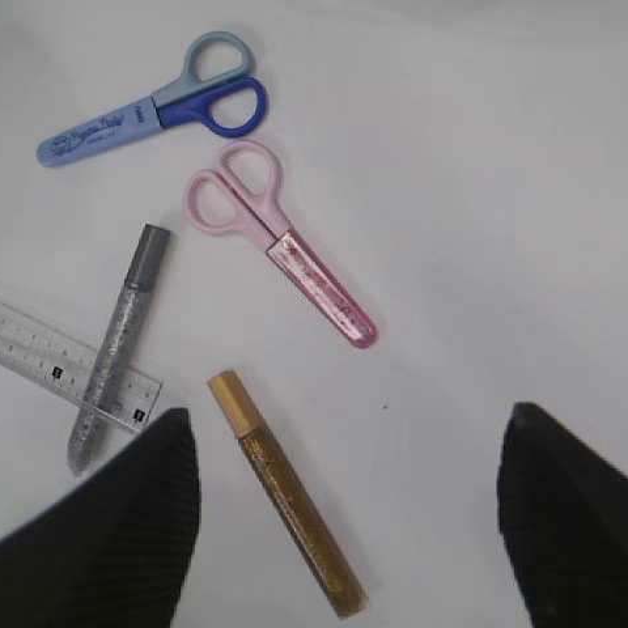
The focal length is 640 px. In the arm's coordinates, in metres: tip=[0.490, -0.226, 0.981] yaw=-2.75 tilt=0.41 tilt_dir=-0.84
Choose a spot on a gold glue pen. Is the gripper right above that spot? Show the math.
Gold glue pen: pixel (329, 565)
Spot straight below the gripper: (394, 325)
Gap right in the image ≈ -0.029 m
Gap up in the image ≈ -0.110 m
Image right, in the arm's axes = (cos(yaw), sin(yaw)) = (cos(-2.75), sin(-2.75)) = (-0.924, -0.382)
Image up, in the arm's axes = (-sin(yaw), cos(yaw)) = (0.382, -0.924)
Move = gap right × image right + gap up × image up = -0.029 × (-0.924, -0.382) + (-0.110) × (0.382, -0.924) = (-0.015, 0.113) m
New position = tip + move = (0.490, -0.226) + (-0.015, 0.113) = (0.475, -0.113) m
Distance to move = √((-0.015)² + 0.113²) = 0.114 m
Lined up (within 0.02 m)? 0.114 ≥ 0.02, so no
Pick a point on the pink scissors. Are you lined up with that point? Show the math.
Pink scissors: pixel (259, 219)
Spot straight below the gripper: (394, 325)
Gap right in the image ≈ -0.067 m
Gap up in the image ≈ 0.053 m
Image right, in the arm's axes = (cos(yaw), sin(yaw)) = (cos(-2.75), sin(-2.75)) = (-0.924, -0.382)
Image up, in the arm's axes = (-sin(yaw), cos(yaw)) = (0.382, -0.924)
Move = gap right × image right + gap up × image up = -0.067 × (-0.924, -0.382) + 0.053 × (0.382, -0.924) = (0.082, -0.023) m
New position = tip + move = (0.490, -0.226) + (0.082, -0.023) = (0.572, -0.249) m
Distance to move = √(0.082² + (-0.023)²) = 0.085 m
Lined up (within 0.02 m)? 0.085 ≥ 0.02, so no
